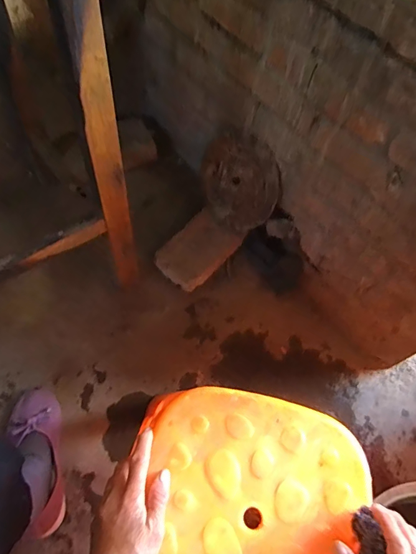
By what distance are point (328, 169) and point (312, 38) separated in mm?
188

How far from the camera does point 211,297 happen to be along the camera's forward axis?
833mm

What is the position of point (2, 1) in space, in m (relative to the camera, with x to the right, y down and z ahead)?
(-0.327, -0.438, 0.636)

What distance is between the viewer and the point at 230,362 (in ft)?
2.55

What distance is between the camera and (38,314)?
79.8cm

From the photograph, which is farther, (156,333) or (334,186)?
(156,333)

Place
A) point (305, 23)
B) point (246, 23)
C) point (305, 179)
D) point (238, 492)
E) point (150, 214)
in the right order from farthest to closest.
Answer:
point (150, 214)
point (305, 179)
point (246, 23)
point (305, 23)
point (238, 492)

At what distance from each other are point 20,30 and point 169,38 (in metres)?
0.28

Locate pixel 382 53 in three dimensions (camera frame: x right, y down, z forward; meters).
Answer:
(0.206, -0.265, 0.473)

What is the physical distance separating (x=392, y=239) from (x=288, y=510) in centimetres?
40.6

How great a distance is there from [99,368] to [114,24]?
682 millimetres

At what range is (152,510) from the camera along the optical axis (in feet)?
1.27

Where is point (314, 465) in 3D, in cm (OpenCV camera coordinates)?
(11.5, 20.5, 43.5)

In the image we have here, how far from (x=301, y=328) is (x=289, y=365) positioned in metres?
0.08

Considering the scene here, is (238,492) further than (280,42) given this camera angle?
No

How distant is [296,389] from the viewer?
766mm

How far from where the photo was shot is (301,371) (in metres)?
0.78

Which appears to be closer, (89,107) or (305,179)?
(89,107)

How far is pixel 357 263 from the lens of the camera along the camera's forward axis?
0.70 meters

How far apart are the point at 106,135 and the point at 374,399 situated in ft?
2.16

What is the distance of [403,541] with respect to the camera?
0.35 metres

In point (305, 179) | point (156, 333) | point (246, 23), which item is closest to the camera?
point (246, 23)

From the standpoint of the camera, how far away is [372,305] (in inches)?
28.04
